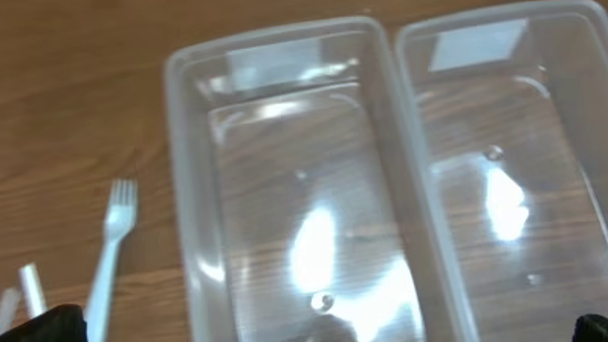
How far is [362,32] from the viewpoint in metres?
0.419

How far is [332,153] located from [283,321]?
0.530 ft

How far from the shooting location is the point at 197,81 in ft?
1.459

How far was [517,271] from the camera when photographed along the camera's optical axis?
0.437 meters

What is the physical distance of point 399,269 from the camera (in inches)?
17.56

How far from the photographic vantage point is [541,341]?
1.374 feet

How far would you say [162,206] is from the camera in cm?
47.8

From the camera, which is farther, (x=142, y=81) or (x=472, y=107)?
(x=142, y=81)

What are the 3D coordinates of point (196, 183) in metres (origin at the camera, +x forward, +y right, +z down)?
(0.421, -0.089, 0.011)

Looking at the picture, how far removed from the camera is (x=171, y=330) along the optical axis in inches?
17.43

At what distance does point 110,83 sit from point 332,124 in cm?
23.5

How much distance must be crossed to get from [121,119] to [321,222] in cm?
22.8

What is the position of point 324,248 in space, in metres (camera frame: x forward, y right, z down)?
(0.456, 0.020, 0.070)

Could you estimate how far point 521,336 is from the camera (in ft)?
1.380

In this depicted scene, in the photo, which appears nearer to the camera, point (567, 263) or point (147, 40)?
point (567, 263)

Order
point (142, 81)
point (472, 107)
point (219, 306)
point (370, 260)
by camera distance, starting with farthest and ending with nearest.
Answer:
point (142, 81) > point (472, 107) > point (370, 260) > point (219, 306)

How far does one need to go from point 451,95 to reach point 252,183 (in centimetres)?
21.7

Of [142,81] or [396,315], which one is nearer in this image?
[396,315]

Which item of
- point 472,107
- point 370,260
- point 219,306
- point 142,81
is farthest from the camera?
point 142,81

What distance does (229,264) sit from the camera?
45.7 cm

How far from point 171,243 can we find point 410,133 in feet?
0.789

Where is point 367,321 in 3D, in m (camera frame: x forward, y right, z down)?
(0.434, 0.056, 0.131)

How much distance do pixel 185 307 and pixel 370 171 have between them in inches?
8.21
